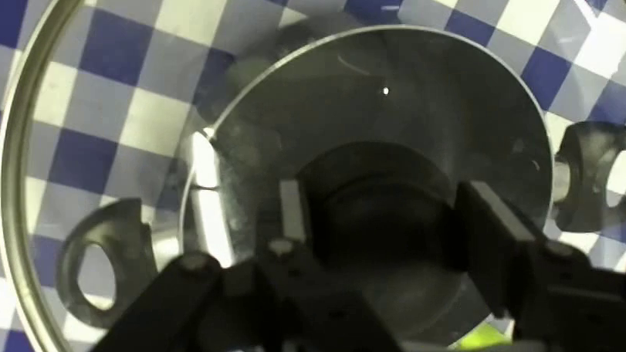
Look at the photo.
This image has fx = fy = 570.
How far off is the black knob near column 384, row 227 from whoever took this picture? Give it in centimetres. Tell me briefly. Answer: It's 15.6 cm away.
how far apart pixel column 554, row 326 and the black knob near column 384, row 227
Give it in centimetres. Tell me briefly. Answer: ~6.0 cm
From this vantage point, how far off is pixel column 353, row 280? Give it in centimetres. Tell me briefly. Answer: 15.5 cm, roughly.
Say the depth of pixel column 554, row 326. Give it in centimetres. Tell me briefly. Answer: Roughly 10.1 cm from the viewpoint.
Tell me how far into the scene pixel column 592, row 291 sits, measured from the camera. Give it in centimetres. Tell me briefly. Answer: It's 11.1 cm away.
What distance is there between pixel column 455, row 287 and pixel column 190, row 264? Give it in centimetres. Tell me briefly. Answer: Somewhere around 8.2 cm.
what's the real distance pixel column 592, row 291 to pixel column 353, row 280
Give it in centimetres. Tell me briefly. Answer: About 6.1 cm apart.
